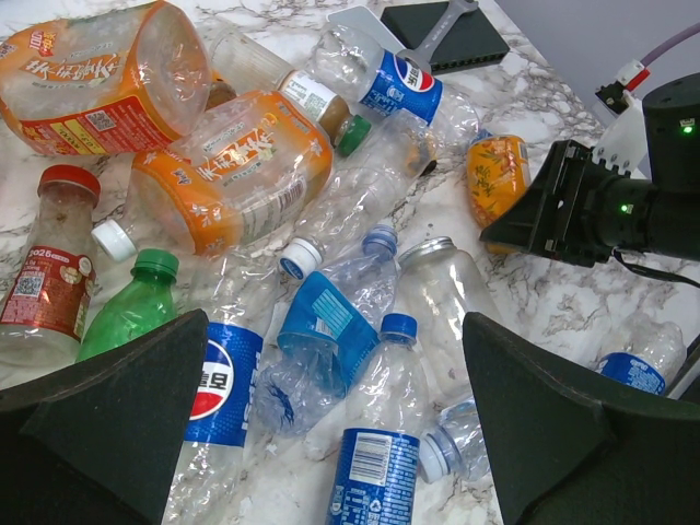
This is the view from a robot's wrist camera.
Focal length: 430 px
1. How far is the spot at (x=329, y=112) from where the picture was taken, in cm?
41.2 centimeters
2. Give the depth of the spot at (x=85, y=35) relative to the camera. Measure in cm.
32.9 centimeters
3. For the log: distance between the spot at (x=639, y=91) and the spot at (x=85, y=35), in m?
0.672 meters
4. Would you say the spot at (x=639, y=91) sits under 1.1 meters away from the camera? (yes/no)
Yes
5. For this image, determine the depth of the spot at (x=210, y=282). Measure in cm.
30.6 centimeters
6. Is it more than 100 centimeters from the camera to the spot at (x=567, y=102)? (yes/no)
No
